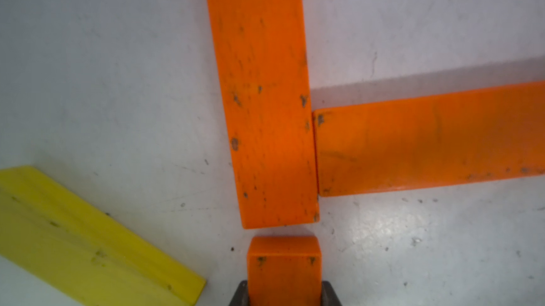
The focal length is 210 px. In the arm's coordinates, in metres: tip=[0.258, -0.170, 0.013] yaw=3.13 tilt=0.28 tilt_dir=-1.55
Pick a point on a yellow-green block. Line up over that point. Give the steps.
Yellow-green block: pixel (32, 220)
Going straight down, the gripper lands at: (282, 290)
Offset right in the picture ≈ -0.090 m
Offset up in the picture ≈ 0.037 m
Picture right, in the arm's axes = (cos(yaw), sin(yaw)) = (cos(3.13), sin(3.13)) = (-1.000, 0.012)
Picture up, in the arm's axes = (-sin(yaw), cos(yaw)) = (-0.012, -1.000)
Move = offset right × picture right + offset up × picture up = -0.090 × (-1.000, 0.012) + 0.037 × (-0.012, -1.000) = (0.090, -0.038) m
Target = tip + move = (0.258, -0.170) + (0.090, -0.038) = (0.348, -0.208) m
Distance to move = √(0.090² + (-0.038)²) = 0.098 m
Lined up before moving (within 0.02 m)? 0.098 ≥ 0.02, so no
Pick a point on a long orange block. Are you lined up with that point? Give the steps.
Long orange block: pixel (486, 134)
Going straight down, the gripper lands at: (282, 290)
Offset right in the picture ≈ 0.064 m
Offset up in the picture ≈ 0.066 m
Picture right, in the arm's axes = (cos(yaw), sin(yaw)) = (cos(3.13), sin(3.13)) = (-1.000, 0.012)
Picture up, in the arm's axes = (-sin(yaw), cos(yaw)) = (-0.012, -1.000)
Move = offset right × picture right + offset up × picture up = 0.064 × (-1.000, 0.012) + 0.066 × (-0.012, -1.000) = (-0.065, -0.065) m
Target = tip + move = (0.258, -0.170) + (-0.065, -0.065) = (0.193, -0.235) m
Distance to move = √((-0.065)² + (-0.065)²) = 0.092 m
Lined up (within 0.02 m)? 0.092 ≥ 0.02, so no
